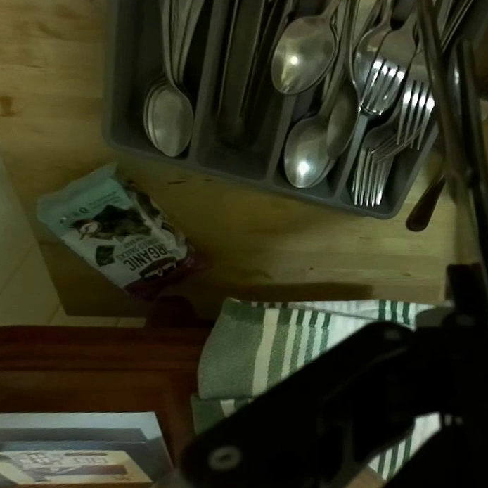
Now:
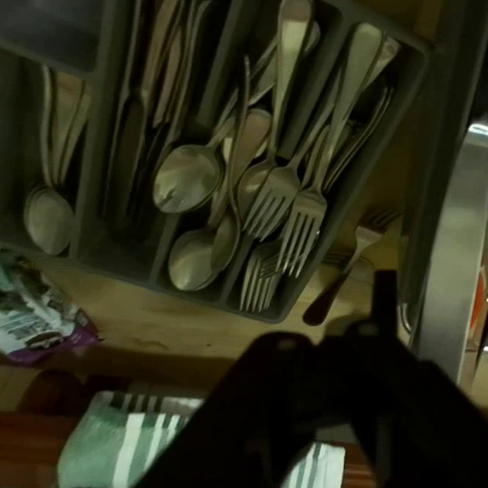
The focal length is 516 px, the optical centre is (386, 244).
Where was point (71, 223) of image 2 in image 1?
[190, 120]
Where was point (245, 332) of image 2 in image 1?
[349, 248]
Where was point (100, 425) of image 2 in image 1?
[236, 324]
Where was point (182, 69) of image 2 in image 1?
out of view
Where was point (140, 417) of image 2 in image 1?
[275, 312]
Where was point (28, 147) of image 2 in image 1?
[144, 43]
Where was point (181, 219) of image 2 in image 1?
[294, 106]
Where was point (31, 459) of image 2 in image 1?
[171, 369]
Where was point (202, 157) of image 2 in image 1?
[320, 25]
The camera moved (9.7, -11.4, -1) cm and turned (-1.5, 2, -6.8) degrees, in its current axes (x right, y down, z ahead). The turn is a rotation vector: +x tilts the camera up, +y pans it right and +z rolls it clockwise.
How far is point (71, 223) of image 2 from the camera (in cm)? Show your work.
In image 1: (190, 120)
Lens distortion: small
Corrected for the turn = (190, 120) rotated by (1.5, -2, 6.8) degrees = (185, 80)
Parallax in y = 80 - 223 = -143 px
Pixels from centre = 80 - 244 = -164 px
Depth = (focal length * move down - pixels from centre * move ahead) / parallax = (516 * (-11.4) - (-164) * (-1)) / (-143) = (-5882.4 - 164) / (-143) = -6046.4 / (-143) = 42.3 cm
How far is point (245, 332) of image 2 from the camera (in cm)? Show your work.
In image 1: (349, 248)
Lens distortion: small
Corrected for the turn = (349, 248) rotated by (1.5, -2, 6.8) degrees = (331, 229)
Parallax in y = 229 - 332 = -103 px
Pixels from centre = 229 - 244 = -15 px
Depth = (focal length * move down - pixels from centre * move ahead) / parallax = (516 * (-11.4) - (-15) * (-1)) / (-103) = (-5882.4 - 15) / (-103) = -5897.4 / (-103) = 57.3 cm
